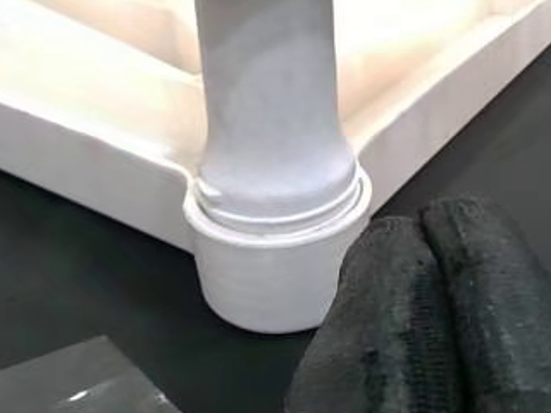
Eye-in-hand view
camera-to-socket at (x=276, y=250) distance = 20.8 centimeters
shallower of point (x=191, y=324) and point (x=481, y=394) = Point (x=481, y=394)
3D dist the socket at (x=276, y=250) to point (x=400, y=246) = 13.0 centimeters
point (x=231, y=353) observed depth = 21.8 centimeters
